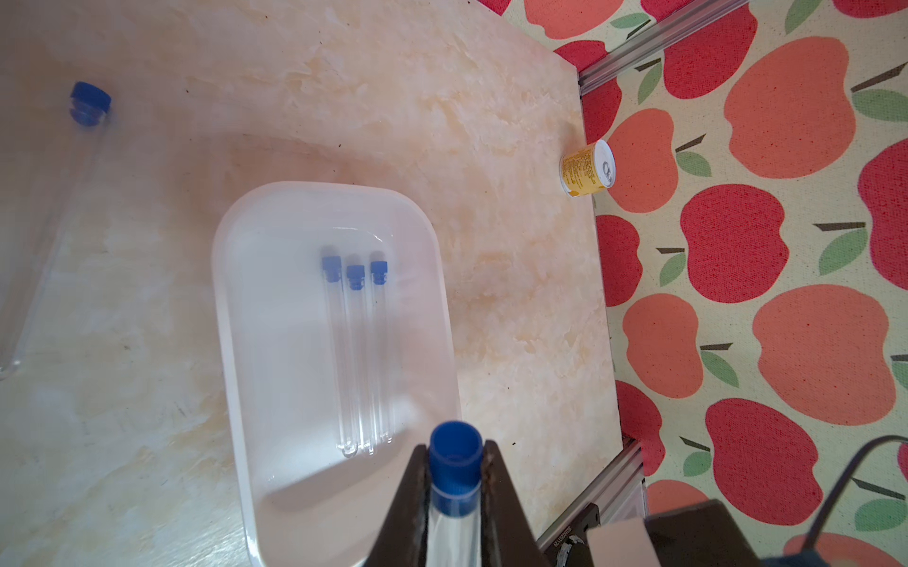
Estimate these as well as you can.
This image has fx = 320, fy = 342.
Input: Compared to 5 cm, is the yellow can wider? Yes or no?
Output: yes
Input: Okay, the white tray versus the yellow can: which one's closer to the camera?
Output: the white tray
